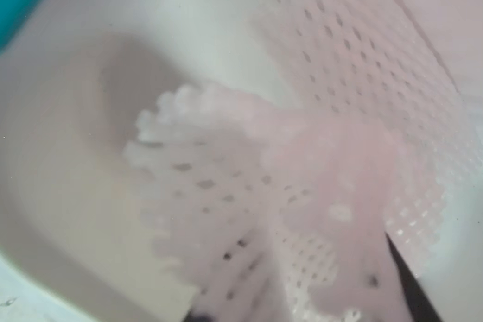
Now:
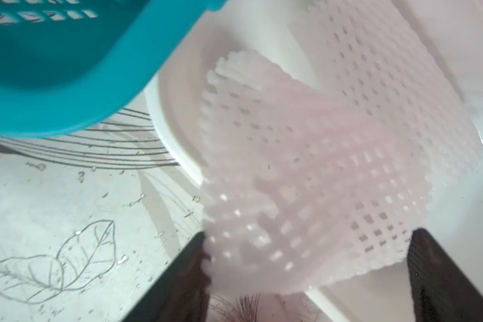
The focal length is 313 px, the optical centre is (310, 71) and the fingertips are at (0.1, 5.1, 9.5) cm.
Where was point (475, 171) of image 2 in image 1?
[474, 184]
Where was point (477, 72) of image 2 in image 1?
[482, 72]
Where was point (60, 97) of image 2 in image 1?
out of view
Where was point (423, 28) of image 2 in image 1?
[417, 20]
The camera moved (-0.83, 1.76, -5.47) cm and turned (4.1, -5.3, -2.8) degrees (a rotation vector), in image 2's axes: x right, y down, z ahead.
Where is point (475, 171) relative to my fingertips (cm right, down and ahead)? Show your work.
Same point in image 1: (474, 184)
Lens distortion: small
Corrected for the turn = (474, 184) rotated by (-4.1, 5.3, 2.8) degrees = (512, 227)
Disparity in y = 227 - 171 = 56 px
Pixels from centre = 227 - 71 = 156 px
Depth = (focal length · move down - pixels from centre · move ahead) / disparity = (313 · 1.76 - 156 · (-5.47)) / 56 = (550.88 - (-853.32)) / 56 = 1404.2 / 56 = 25.1 cm
Right of the camera ≈ 13.3 cm
Down from the camera ≈ 7.4 cm
From the fingertips = (right, down, depth) - fingertips = (13.3, 7.4, 25.1) - (0.1, 5.1, 9.5) = (13.2, 2.3, 15.6) cm
Between the fingers? no
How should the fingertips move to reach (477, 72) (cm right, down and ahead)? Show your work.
Same point in image 1: (482, 72)
Lens distortion: small
Corrected for the turn = (482, 72) rotated by (-4.1, 5.3, 2.8) degrees = (522, 105)
Disparity in x = 522 - 477 = 45 px
Pixels from centre = 522 - 310 = 212 px
Depth = (focal length · move right - pixels from centre · move ahead) / disparity = (313 · (-0.83) - 212 · (-5.47)) / 45 = (-259.79 - (-1159.64)) / 45 = 899.85 / 45 = 20.0 cm
Right of the camera = (x - centre x) · depth / focal length = (477 - 310) · 20.0 / 313 = 10.7 cm
Down from the camera = (y - centre y) · depth / focal length = (72 - 71) · 20.0 / 313 = 0.1 cm
From the fingertips = (right, down, depth) - fingertips = (10.7, 0.1, 20.0) - (0.1, 5.1, 9.5) = (10.6, -5.0, 10.5) cm
Between the fingers? no
